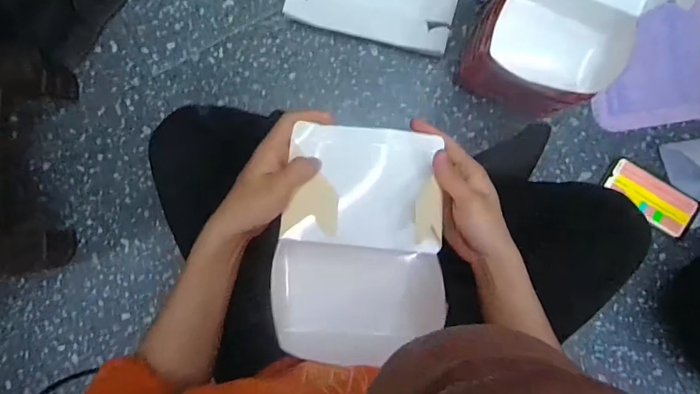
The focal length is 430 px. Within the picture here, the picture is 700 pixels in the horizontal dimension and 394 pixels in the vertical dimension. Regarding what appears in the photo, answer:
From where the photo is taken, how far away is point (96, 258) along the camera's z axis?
0.795 meters

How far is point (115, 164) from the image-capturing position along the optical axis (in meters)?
0.790

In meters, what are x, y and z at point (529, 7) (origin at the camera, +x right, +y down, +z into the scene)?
(0.247, -0.261, 0.588)

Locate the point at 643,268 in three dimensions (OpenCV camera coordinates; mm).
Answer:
(524, 127, 758)

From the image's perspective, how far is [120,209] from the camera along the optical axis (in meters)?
0.789

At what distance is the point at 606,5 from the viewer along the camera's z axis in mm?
581

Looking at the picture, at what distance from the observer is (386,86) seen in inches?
30.75

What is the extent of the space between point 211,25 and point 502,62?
526mm

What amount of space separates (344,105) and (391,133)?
1.030 ft

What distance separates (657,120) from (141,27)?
3.138 ft

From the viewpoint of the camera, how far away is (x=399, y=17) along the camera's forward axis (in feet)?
2.533

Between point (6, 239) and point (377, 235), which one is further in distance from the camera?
point (6, 239)

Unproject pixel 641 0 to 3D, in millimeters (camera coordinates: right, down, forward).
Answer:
(393, -265, 574)

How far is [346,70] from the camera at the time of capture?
0.782 m

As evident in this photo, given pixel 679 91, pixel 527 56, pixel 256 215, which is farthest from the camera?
pixel 679 91

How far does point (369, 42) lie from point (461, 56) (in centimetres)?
17.1

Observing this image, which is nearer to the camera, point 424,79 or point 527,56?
point 527,56

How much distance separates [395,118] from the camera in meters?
0.783

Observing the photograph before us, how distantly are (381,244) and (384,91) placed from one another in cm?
39.4

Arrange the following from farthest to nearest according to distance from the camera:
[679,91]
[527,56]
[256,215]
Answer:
[679,91] → [527,56] → [256,215]

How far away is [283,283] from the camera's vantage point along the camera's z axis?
0.501m

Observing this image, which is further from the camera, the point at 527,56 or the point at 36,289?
the point at 36,289

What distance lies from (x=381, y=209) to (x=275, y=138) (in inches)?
5.65
